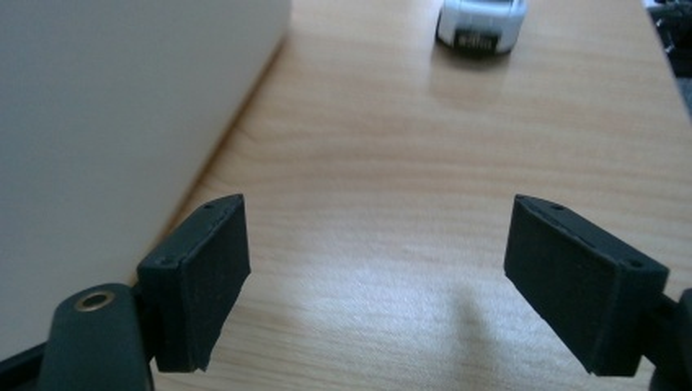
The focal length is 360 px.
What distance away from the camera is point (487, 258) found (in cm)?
12.8

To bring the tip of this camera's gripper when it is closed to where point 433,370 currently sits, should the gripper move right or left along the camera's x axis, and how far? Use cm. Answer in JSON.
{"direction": "right", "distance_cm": 1.9}

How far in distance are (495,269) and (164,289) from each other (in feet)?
0.350

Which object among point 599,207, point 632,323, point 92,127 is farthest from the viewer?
point 599,207

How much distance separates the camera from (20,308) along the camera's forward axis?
0.245 feet

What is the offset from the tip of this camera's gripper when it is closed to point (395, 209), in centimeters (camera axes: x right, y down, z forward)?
(1.1, -0.1, 2.9)

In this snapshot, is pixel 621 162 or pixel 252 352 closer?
pixel 252 352

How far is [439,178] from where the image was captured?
0.148m

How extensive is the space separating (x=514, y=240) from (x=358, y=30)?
0.537 ft

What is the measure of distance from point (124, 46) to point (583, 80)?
19.5cm

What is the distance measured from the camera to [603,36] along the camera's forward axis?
0.628ft

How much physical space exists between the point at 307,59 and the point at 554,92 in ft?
0.416

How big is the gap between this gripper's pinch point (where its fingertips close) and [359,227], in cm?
2.6

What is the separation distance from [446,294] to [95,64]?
126 mm

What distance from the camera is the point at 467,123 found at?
0.535 ft

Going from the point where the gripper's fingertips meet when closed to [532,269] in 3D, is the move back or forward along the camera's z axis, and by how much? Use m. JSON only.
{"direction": "back", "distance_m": 0.028}

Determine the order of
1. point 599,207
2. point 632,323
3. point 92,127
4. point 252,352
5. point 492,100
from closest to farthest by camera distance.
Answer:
1. point 632,323
2. point 92,127
3. point 252,352
4. point 599,207
5. point 492,100

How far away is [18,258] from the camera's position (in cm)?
8.6

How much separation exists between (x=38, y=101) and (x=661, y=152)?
215 mm

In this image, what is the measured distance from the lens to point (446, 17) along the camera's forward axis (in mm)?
176

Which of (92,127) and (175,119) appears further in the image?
(175,119)

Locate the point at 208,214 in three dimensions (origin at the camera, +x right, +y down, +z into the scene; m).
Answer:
(-0.032, 0.004, 0.082)

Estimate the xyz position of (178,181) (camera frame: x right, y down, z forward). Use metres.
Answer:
(-0.057, -0.005, 0.122)

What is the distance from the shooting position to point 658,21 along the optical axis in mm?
1142

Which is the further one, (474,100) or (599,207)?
(474,100)

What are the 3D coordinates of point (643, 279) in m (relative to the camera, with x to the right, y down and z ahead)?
(0.052, 0.015, 0.061)

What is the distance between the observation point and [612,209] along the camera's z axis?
0.136m
